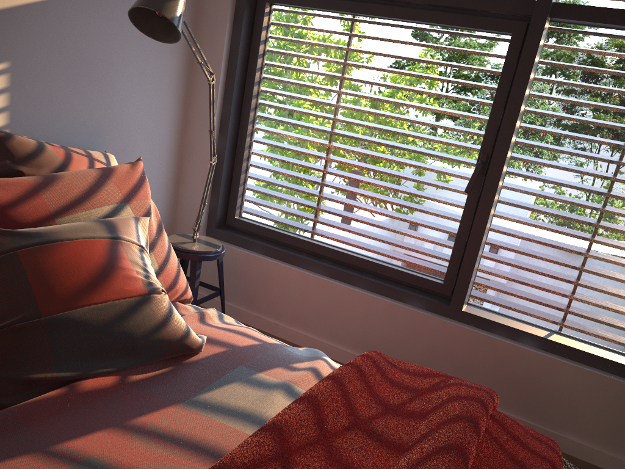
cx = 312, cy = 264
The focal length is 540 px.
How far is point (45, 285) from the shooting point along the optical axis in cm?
140

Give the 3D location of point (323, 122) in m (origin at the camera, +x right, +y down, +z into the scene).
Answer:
(0.06, -0.75, 2.87)

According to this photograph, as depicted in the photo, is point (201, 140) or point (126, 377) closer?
point (126, 377)

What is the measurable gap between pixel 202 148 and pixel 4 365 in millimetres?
1974

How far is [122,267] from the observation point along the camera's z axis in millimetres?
1535

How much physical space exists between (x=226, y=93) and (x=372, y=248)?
1162mm

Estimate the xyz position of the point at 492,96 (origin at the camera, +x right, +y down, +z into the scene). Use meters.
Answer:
(0.82, -0.77, 2.48)

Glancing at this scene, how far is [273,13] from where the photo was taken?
113 inches

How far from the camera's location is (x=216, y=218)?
3152mm

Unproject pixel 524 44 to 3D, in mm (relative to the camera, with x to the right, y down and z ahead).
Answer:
(890, -920, 2269)

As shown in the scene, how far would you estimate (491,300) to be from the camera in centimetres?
266

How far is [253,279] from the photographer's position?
3.06m

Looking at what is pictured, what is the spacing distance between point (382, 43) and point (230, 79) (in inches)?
33.1

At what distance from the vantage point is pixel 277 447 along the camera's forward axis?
1114 mm

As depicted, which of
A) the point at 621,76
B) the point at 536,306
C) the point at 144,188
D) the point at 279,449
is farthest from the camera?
the point at 536,306

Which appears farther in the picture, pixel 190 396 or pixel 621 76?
pixel 621 76

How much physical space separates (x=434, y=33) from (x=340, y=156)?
2.43 ft

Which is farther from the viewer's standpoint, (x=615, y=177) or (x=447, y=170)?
(x=447, y=170)

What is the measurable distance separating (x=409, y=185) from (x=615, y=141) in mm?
918

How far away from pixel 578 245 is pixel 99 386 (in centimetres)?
208

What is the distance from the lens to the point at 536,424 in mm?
2502

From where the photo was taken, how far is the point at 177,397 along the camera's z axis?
4.59 feet

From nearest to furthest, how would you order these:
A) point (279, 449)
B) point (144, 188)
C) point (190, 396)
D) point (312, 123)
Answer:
point (279, 449)
point (190, 396)
point (144, 188)
point (312, 123)
